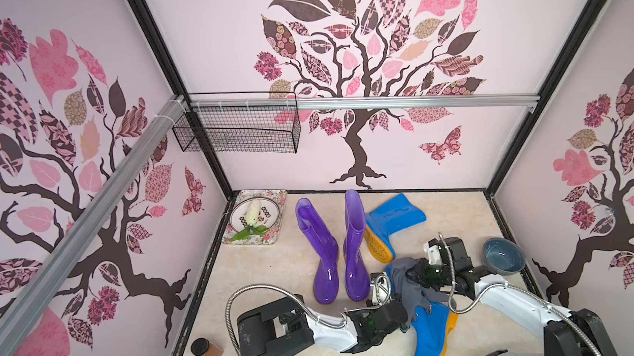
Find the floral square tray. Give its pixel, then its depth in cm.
(257, 216), 110.0 cm
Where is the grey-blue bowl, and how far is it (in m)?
(502, 257), 1.004 m
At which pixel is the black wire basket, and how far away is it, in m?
(231, 130), 1.234 m
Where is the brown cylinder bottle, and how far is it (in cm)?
(207, 351), 73.1 cm
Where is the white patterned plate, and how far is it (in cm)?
(270, 211), 114.9 cm
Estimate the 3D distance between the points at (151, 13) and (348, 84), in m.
0.563
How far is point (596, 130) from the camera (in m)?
0.757
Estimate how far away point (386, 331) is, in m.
0.657
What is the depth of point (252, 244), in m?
1.050
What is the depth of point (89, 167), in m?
0.598
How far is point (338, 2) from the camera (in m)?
0.739
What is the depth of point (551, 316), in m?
0.468
